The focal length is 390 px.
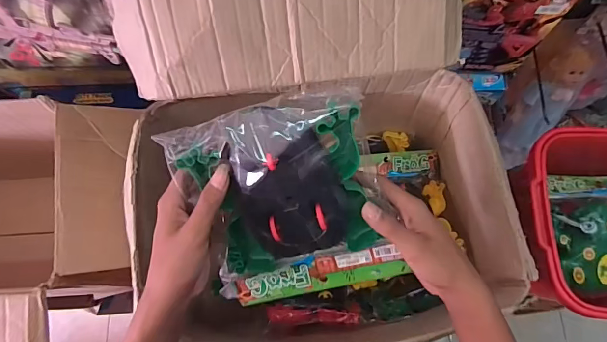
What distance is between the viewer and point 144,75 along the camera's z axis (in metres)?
0.498

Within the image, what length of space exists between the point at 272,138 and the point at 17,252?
2.833ft

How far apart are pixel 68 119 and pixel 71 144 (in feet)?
0.129

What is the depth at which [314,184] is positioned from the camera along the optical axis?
13.07 inches

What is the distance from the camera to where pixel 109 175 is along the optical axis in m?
0.595

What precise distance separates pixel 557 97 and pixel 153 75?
0.930m

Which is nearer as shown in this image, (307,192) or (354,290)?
(307,192)

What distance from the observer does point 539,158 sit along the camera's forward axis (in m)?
0.600

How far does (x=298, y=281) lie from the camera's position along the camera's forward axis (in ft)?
1.337

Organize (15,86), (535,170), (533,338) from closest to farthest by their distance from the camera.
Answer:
(535,170)
(15,86)
(533,338)

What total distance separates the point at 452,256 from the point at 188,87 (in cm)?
37.1

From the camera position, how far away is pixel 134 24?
466 millimetres

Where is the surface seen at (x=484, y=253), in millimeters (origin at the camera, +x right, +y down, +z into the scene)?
(246, 112, 526)

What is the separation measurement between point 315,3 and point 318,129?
0.219m

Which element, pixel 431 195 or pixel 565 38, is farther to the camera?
pixel 565 38

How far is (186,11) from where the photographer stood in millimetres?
451

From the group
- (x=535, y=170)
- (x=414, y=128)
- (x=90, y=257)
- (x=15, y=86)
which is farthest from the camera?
(x=15, y=86)

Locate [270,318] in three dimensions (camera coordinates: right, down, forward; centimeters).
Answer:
(-5.0, 22.2, 58.3)

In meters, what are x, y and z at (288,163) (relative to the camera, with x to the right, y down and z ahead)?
(-0.013, -0.006, 0.323)

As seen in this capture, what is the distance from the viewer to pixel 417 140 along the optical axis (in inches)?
27.43

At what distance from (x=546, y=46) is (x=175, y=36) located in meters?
0.830

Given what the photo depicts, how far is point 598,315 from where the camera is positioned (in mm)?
533

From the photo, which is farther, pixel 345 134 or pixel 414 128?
pixel 414 128
